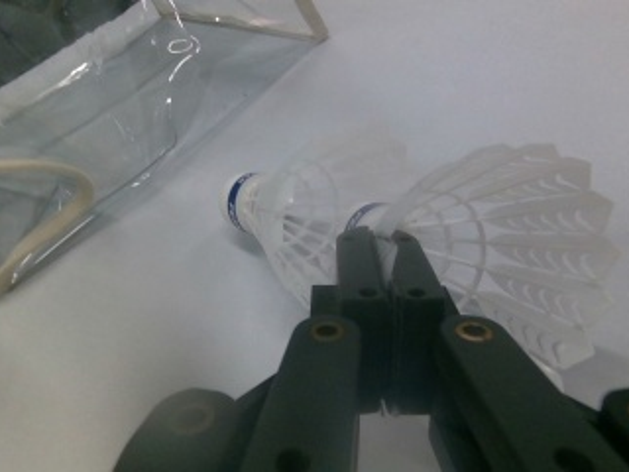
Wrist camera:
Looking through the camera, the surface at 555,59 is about 20.7 cm away.
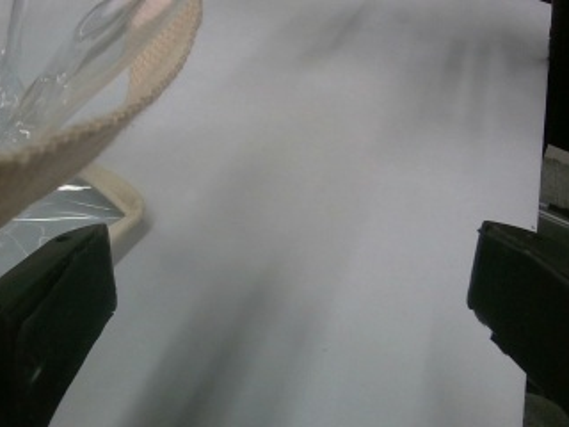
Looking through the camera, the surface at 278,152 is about 21.8 cm away.
